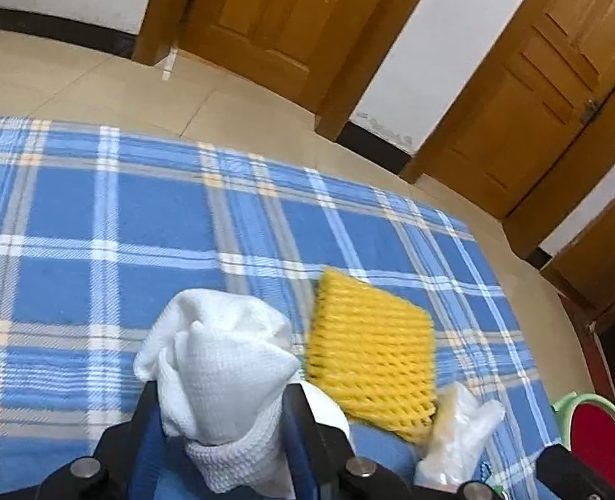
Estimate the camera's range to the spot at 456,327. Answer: 268 millimeters
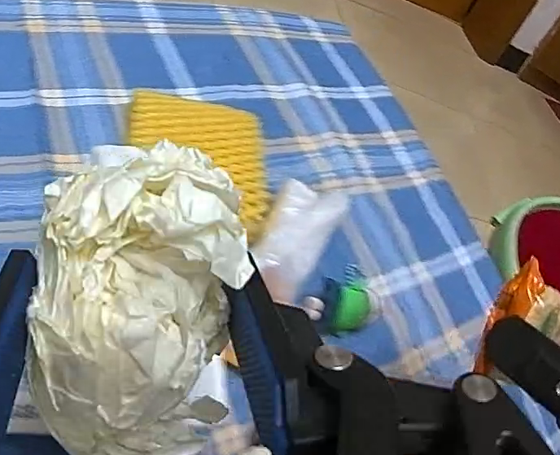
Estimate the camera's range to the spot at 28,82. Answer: 248 millimeters
